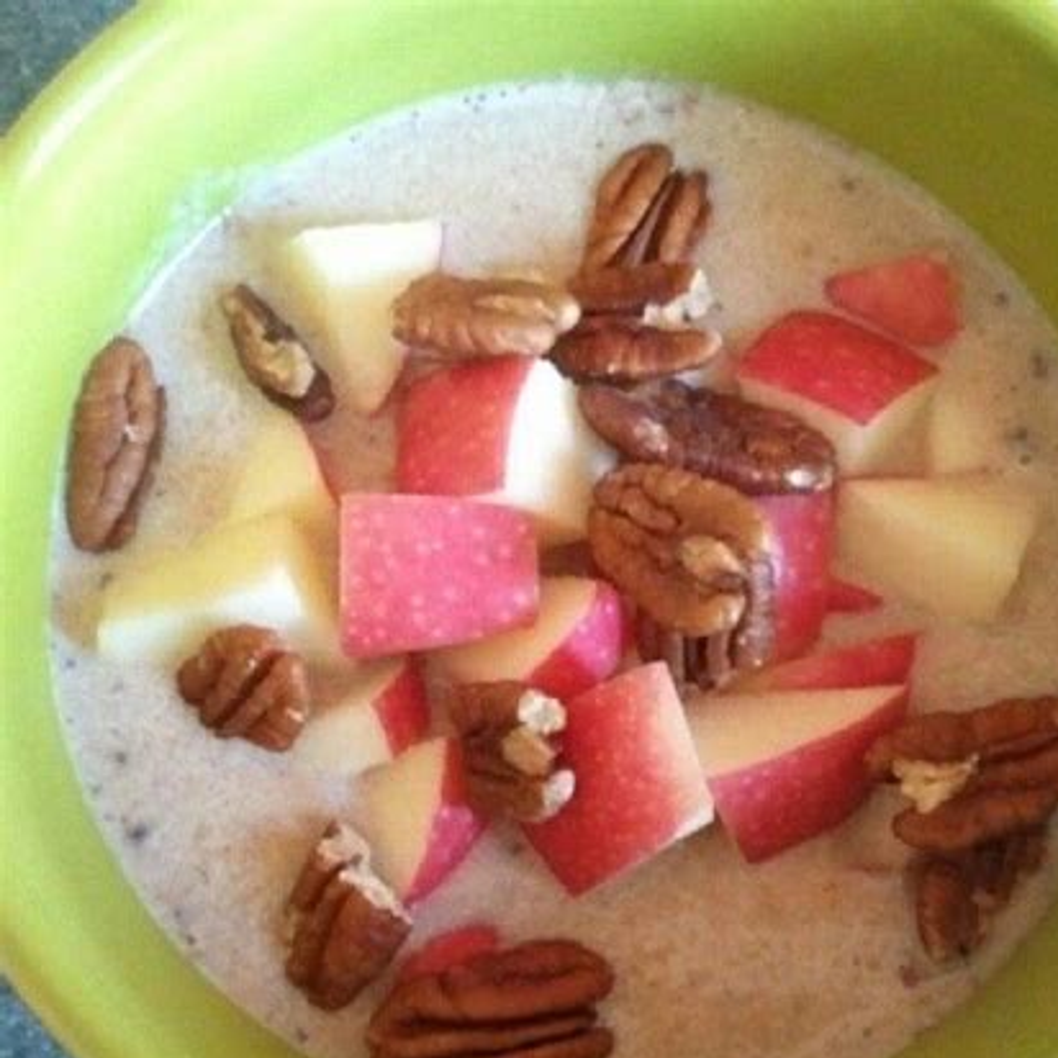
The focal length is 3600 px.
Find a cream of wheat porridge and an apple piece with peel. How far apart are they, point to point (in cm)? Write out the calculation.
Cream of wheat porridge: at (692, 907), depth ≈ 45.9 cm
Apple piece with peel: at (224, 594), depth ≈ 45.0 cm
Difference in the image plane ≈ 7.1 cm
Depth difference = 45.9 − 45.0 = 0.9 cm
Total distance = √(difference in the image plane² + depth difference²) = √(7.1² + 0.9²) = 7.2 cm
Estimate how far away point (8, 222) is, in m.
0.446
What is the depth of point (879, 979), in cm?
45.8
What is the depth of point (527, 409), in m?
0.451
